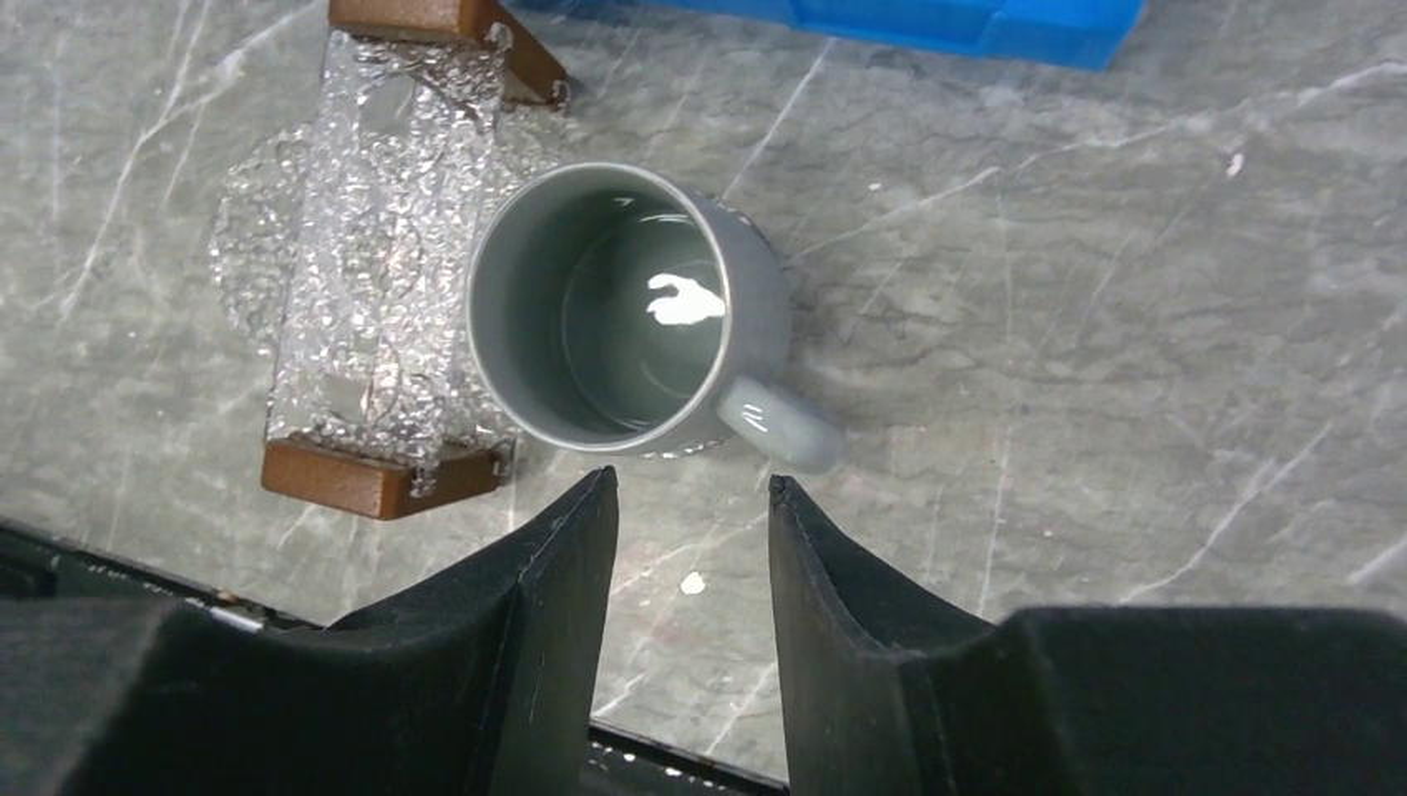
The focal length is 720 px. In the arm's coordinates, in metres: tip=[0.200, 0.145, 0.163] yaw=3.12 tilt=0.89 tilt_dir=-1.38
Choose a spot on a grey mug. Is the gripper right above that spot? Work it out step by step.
Grey mug: pixel (628, 286)
Going straight down, the gripper lands at: (761, 453)
Gap right in the picture ~ -0.070 m
Gap up in the picture ~ 0.063 m
Picture right, in the arm's axes = (cos(yaw), sin(yaw)) = (cos(3.12), sin(3.12)) = (-1.000, 0.022)
Picture up, in the arm's axes = (-sin(yaw), cos(yaw)) = (-0.022, -1.000)
Move = gap right * picture right + gap up * picture up = -0.070 * (-1.000, 0.022) + 0.063 * (-0.022, -1.000) = (0.069, -0.065) m
Goal = tip + move = (0.200, 0.145) + (0.069, -0.065) = (0.269, 0.080) m
Distance to move = sqrt(0.069**2 + (-0.065)**2) = 0.095 m
Lined up (within 0.02 m)? 0.095 >= 0.02, so no
